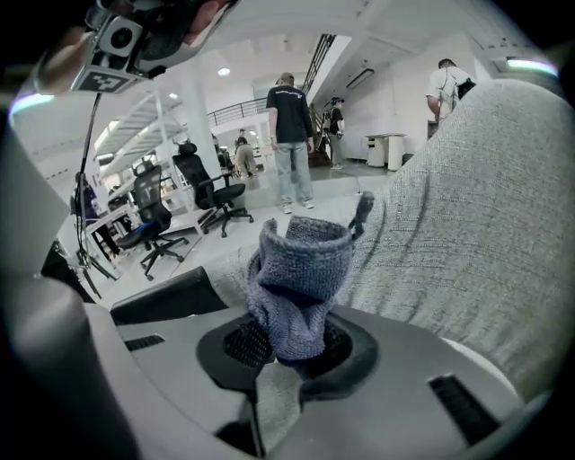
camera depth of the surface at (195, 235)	1.7 metres.
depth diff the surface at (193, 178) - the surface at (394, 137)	-0.7 metres.
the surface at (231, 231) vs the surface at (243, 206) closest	The surface at (231, 231).
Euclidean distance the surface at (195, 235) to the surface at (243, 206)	0.9 metres.
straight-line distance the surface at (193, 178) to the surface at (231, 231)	0.8 metres.
